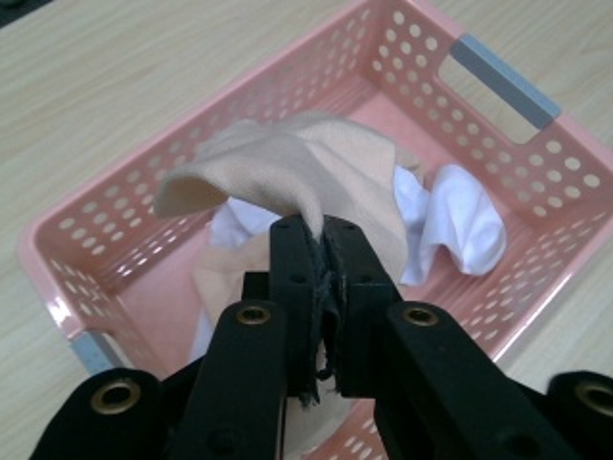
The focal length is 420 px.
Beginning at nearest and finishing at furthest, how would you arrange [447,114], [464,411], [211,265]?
[464,411], [211,265], [447,114]

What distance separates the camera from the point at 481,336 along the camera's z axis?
0.777ft

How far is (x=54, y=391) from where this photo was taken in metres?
0.256

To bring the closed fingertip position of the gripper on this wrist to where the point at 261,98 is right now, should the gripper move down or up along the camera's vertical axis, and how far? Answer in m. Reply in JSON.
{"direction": "up", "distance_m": 0.095}

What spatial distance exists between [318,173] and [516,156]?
209 millimetres

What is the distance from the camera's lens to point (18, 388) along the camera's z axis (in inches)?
9.98

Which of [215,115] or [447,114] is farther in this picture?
[447,114]

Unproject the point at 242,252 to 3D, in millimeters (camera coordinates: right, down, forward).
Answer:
(-42, 14, 268)

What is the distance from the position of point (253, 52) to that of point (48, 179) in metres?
0.198

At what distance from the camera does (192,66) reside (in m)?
0.349

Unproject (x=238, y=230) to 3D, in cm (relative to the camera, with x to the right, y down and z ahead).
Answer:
(-4.7, 0.1, 28.2)

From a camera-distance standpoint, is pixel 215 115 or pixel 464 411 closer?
pixel 464 411

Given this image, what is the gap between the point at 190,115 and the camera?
238 millimetres

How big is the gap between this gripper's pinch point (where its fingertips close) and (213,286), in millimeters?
169

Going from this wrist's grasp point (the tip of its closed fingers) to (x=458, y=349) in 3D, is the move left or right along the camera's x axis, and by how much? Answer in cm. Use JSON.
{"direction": "right", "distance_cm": 2.2}

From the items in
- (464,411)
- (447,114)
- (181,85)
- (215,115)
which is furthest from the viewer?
(181,85)

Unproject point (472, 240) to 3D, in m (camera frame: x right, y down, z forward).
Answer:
(0.116, 0.007, 0.302)

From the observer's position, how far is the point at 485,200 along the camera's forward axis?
320 mm

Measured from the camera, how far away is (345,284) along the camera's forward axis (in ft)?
0.273

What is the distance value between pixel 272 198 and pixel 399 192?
179mm

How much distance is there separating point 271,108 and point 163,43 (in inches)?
5.42

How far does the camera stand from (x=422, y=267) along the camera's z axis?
281 mm

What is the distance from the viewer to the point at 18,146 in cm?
30.7

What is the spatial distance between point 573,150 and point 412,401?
262 mm

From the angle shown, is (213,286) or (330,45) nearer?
(213,286)

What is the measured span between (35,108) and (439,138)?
326 millimetres

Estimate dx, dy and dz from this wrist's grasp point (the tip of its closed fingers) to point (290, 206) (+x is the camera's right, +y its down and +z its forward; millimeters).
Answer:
(-6, -15, 14)
